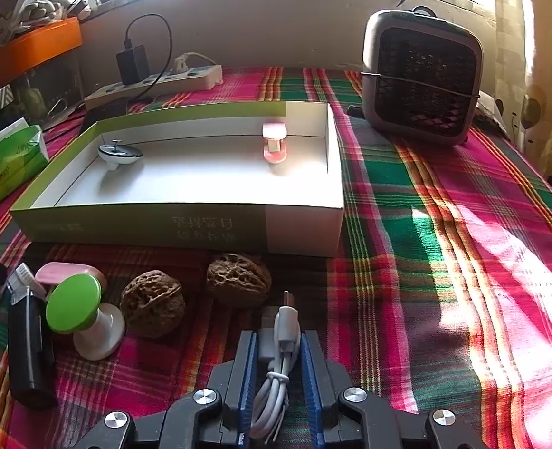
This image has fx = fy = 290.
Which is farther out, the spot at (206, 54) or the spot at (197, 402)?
the spot at (206, 54)
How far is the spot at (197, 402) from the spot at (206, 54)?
62.1cm
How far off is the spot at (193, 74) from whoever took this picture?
40.5cm
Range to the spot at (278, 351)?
11.1cm
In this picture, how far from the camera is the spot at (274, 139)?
21.3cm
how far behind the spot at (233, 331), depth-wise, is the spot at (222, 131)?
13.7cm
